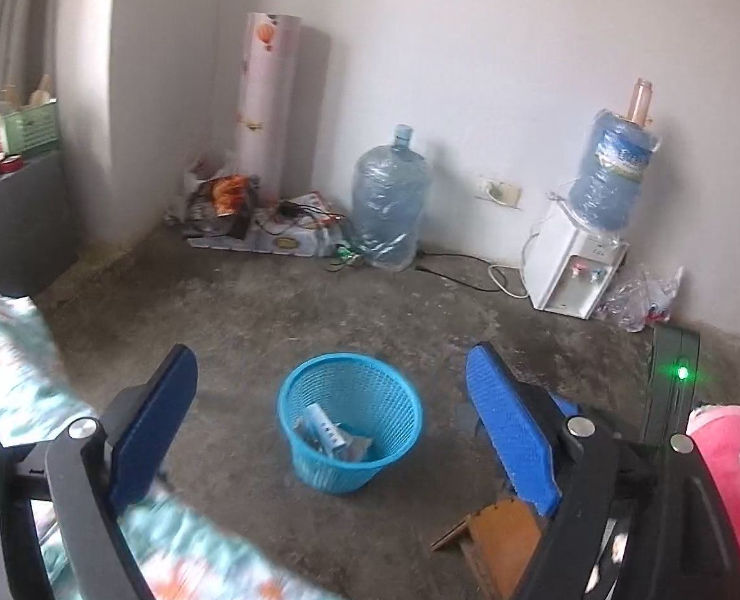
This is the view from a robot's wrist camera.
Q: From this vantage point, how far off is pixel column 514, row 231, in centimeters? Round it. Digits only.
A: 155
Q: From this vantage point, how far off is pixel column 369, row 433, in centimeters? Round it. Digits only.
A: 84
Q: From this vantage point, how far off is pixel column 50, row 306, in centimeters? Round it. Digits only.
A: 90
Q: From this vantage point, how far off is pixel column 409, row 213, in centimeters? Round it. Digits only.
A: 136
Q: From this vantage point, how far off is pixel column 442, row 45, in centimeters? Round it. Digits only.
A: 117
Q: From this vantage point, how far off is pixel column 362, row 303, in centimeters? Round it. Digits only.
A: 126
